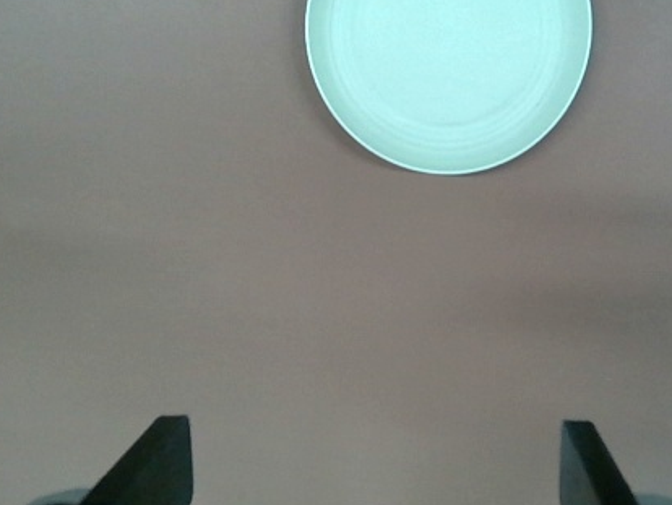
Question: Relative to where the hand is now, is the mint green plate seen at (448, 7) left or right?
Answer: right

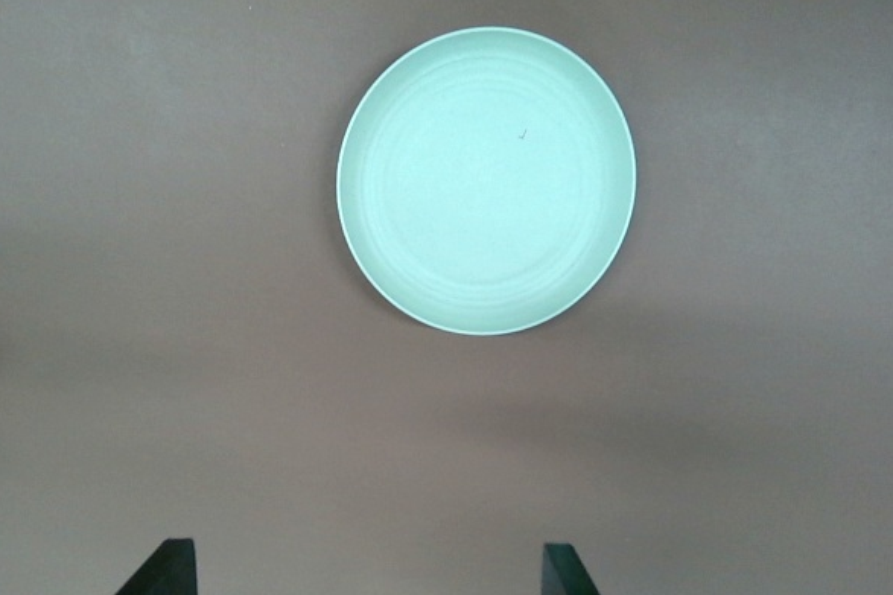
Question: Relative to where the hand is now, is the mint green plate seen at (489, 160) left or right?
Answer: right

